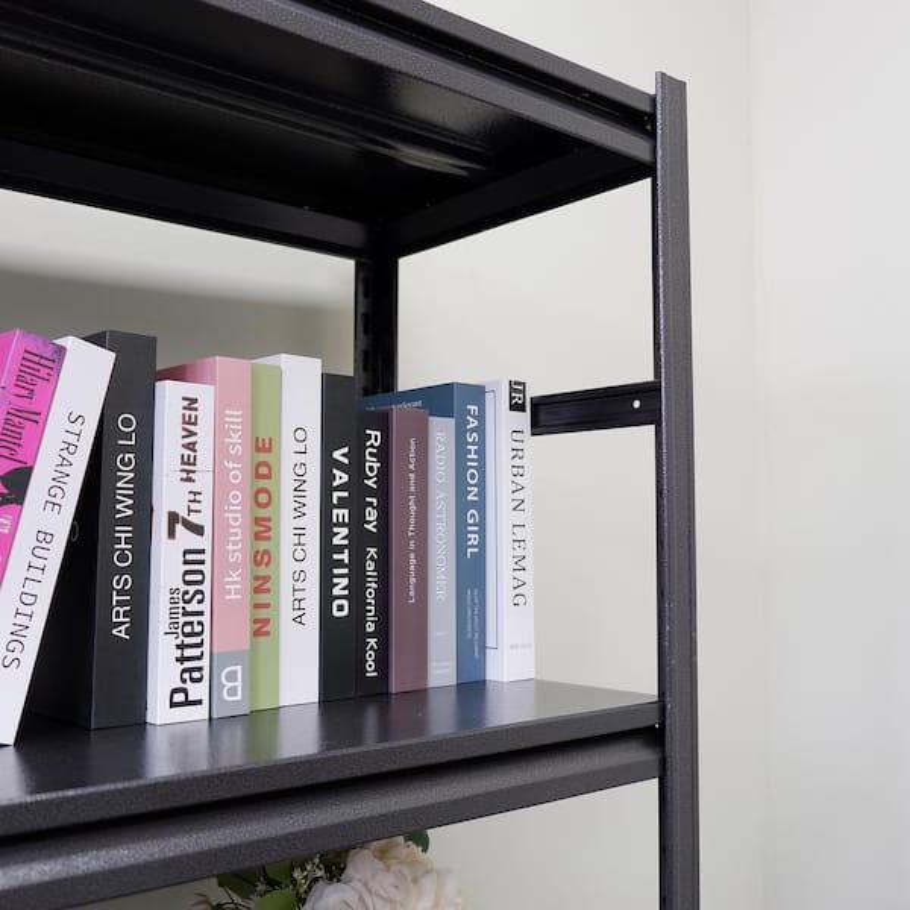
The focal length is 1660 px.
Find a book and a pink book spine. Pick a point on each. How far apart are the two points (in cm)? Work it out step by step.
Book: at (108, 561), depth ≈ 104.5 cm
Pink book spine: at (228, 527), depth ≈ 109.4 cm
Difference across the image ≈ 7.2 cm
Depth difference = 109.4 − 104.5 = 4.9 cm
Total distance = √(difference across the image² + depth difference²) = √(7.2² + 4.9²) = 8.7 cm
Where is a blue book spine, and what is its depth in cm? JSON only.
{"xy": [466, 507], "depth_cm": 124.2}
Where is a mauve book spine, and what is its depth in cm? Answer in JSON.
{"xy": [407, 548], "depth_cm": 120.1}
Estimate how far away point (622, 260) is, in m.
1.767
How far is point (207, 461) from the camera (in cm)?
108.7
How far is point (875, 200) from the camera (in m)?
1.805
